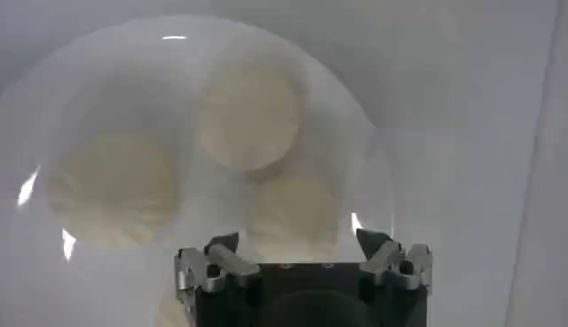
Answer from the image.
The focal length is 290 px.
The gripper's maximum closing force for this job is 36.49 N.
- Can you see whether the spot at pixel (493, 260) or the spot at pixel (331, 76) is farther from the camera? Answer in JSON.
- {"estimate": "spot at pixel (493, 260)"}
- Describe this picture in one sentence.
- Several round, pale, bun-like items sit on a shiny white plate on a light surface, with a dark gripper with metal jaws at the bottom edge.
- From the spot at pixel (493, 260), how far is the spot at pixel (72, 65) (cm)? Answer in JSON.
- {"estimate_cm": 42.1}
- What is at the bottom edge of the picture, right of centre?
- A black and silver gripper
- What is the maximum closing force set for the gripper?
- The maximum closing force is 36.49 N.
